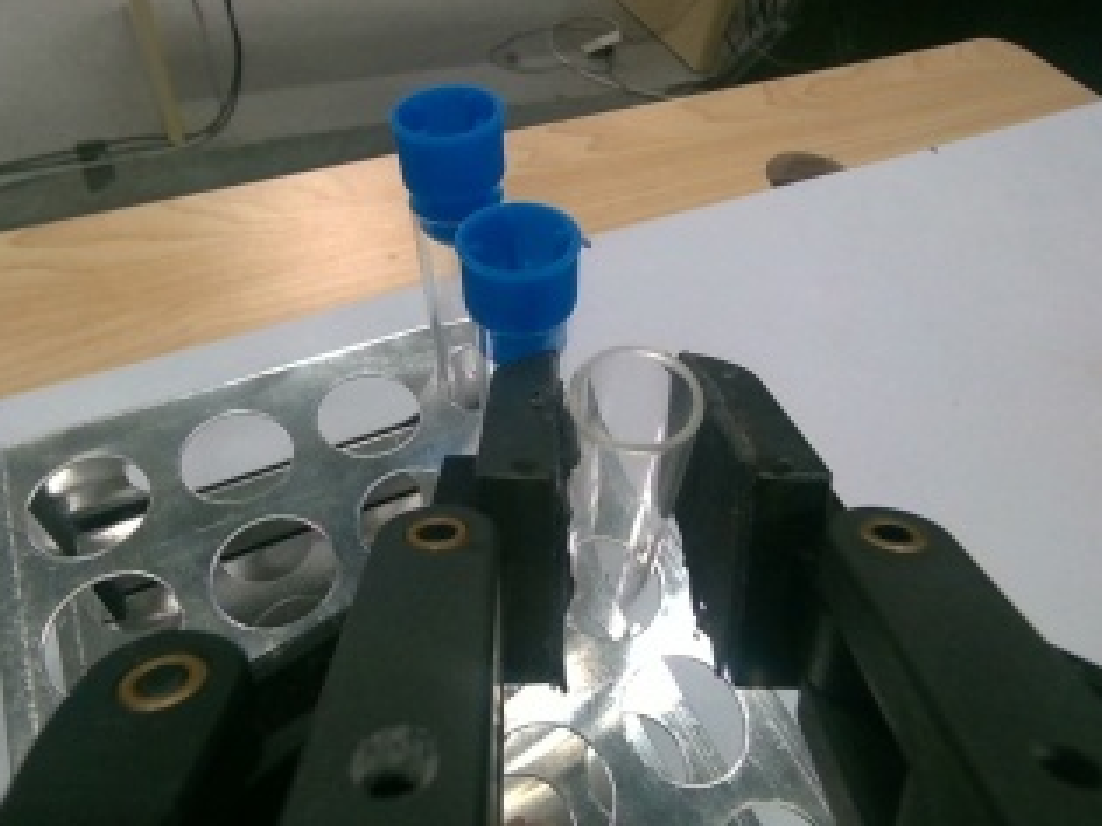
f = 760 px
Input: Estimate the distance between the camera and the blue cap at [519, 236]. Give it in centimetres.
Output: ~9 centimeters
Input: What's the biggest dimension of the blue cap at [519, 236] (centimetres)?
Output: ~2 centimeters
